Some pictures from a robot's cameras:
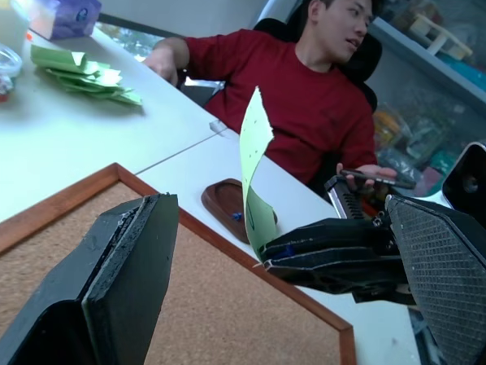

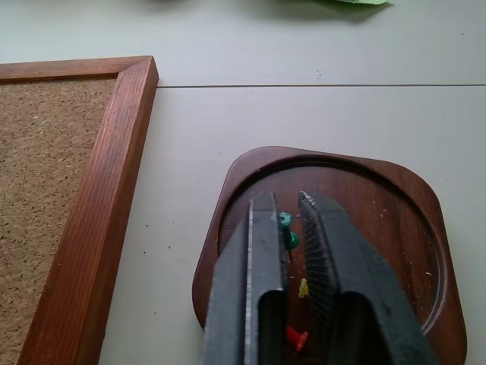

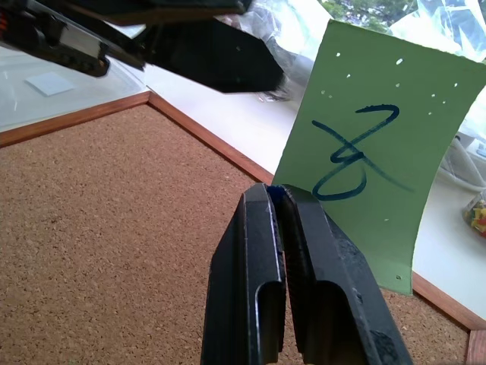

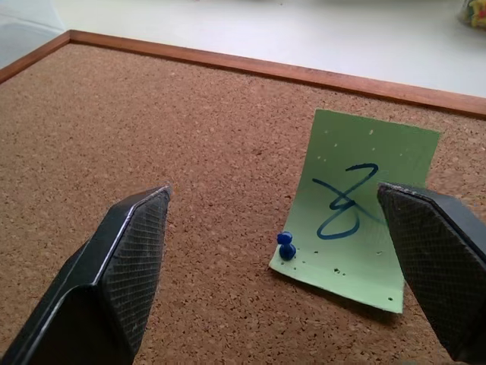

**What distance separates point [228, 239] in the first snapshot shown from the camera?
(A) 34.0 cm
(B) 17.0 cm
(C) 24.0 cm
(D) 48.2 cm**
(A)

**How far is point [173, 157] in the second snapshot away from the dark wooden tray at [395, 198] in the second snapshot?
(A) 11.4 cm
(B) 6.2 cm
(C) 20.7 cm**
(A)

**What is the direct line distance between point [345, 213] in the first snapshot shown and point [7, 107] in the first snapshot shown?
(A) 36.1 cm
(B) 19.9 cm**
(A)

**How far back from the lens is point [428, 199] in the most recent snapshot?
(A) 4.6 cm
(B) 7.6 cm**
(B)

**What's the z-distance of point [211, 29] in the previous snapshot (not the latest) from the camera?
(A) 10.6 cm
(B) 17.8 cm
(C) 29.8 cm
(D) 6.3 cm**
(A)

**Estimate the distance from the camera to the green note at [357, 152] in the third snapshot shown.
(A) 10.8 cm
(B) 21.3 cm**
(A)

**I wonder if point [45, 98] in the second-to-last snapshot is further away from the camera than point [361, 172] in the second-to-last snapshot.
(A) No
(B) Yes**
(B)

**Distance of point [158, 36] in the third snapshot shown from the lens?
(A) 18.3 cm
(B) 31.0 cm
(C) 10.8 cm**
(C)

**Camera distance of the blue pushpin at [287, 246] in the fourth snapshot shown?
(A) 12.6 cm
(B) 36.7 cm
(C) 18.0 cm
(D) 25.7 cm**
(A)

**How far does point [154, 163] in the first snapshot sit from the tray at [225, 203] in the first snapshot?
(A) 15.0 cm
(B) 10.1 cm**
(B)

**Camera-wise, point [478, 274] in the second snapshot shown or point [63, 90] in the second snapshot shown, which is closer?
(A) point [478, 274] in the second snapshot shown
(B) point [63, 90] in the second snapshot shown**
(A)

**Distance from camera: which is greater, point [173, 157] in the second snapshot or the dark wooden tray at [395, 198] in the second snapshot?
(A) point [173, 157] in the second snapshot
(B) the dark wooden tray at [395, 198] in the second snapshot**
(A)

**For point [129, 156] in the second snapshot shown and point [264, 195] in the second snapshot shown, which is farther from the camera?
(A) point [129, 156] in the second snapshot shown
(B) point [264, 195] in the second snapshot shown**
(A)

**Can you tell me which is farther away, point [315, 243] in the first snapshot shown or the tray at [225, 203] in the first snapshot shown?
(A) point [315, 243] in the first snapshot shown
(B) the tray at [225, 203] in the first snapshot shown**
(B)

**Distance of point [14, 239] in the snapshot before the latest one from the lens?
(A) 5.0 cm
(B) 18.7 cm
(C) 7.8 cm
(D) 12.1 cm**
(B)

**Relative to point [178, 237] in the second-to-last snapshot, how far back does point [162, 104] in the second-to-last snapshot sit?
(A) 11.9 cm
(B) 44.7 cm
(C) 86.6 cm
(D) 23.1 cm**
(A)

